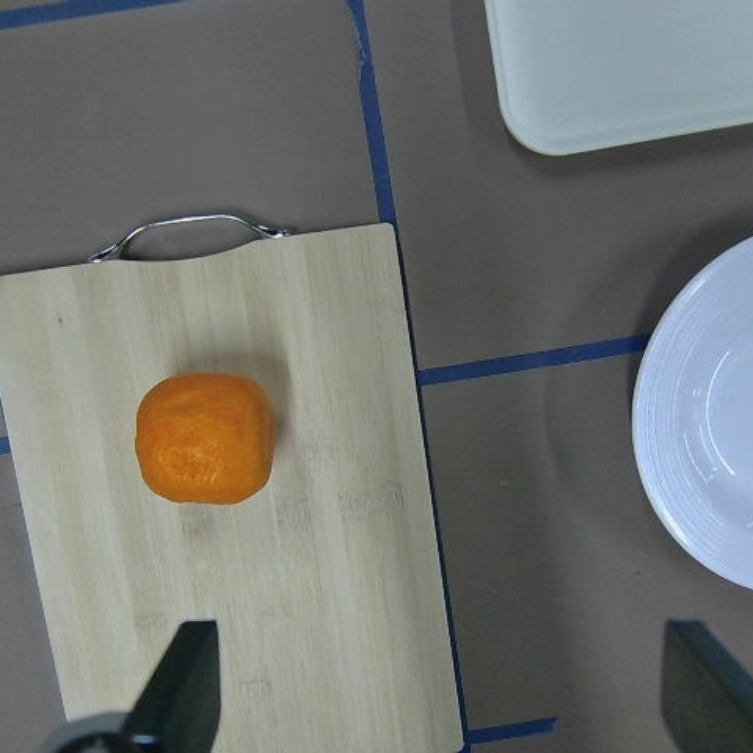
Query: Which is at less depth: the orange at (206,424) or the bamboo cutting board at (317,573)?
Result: The orange.
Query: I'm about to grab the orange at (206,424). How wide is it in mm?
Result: 70 millimetres.
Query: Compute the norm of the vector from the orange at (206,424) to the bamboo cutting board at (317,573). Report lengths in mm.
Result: 134 millimetres.
